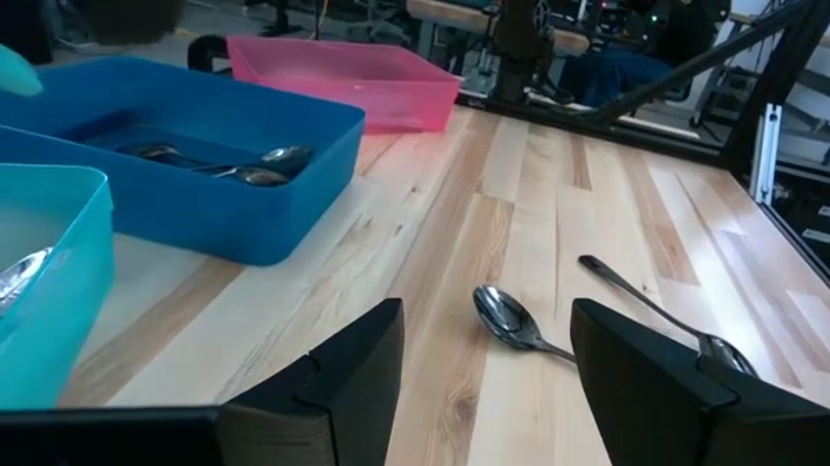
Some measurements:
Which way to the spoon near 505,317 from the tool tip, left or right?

It's right for the spoon near 505,317.

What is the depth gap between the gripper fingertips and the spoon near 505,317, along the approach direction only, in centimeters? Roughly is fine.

Around 16 cm to go.

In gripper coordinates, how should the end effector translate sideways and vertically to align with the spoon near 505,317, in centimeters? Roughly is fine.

Move the gripper 3 cm right and 9 cm down.

